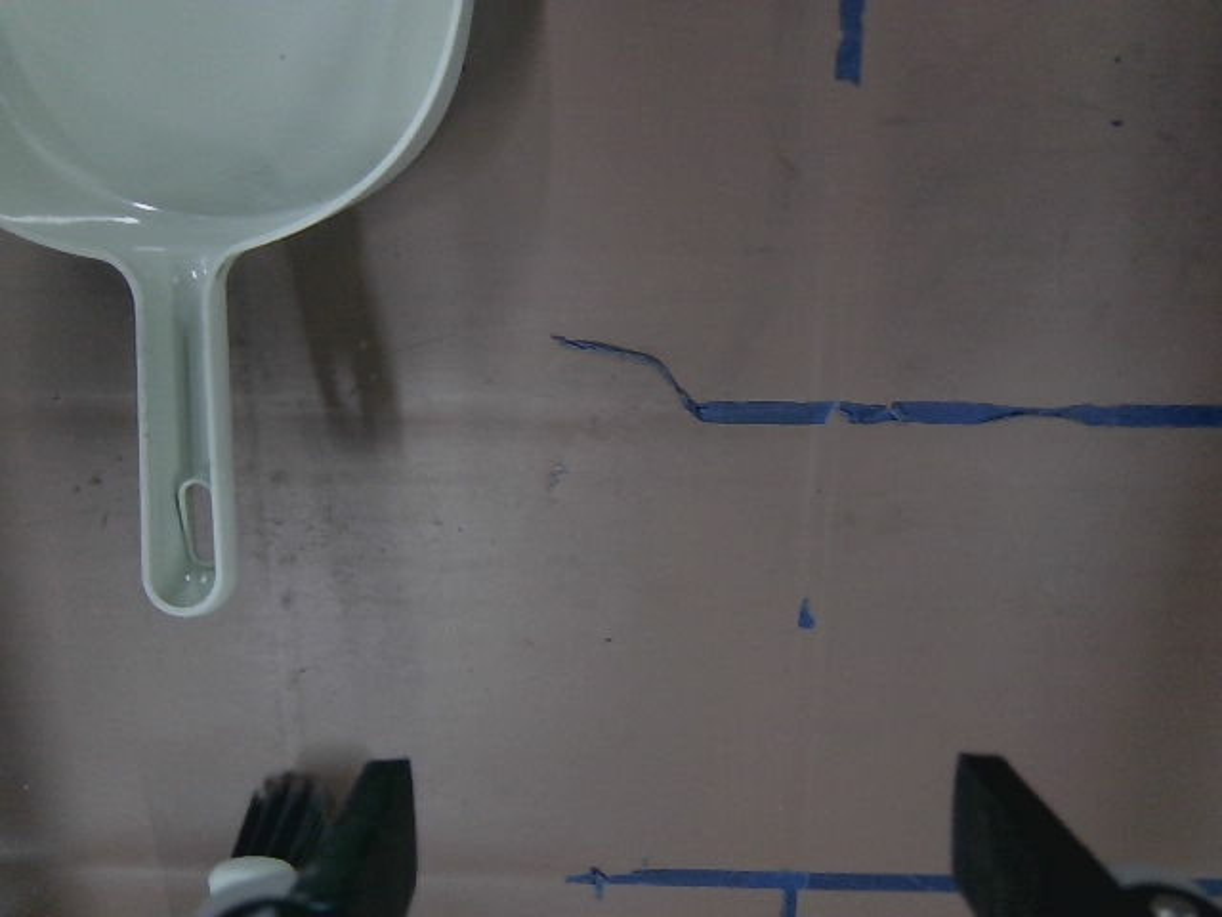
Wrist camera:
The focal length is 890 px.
Nudging the handle so it sits further from the image's vertical centre line means moving it which way, left or right? Format: JSON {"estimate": "left"}
Scanning this photo from top to bottom, which do you reach first, the pale green dustpan or the handle? Format: JSON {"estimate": "the pale green dustpan"}
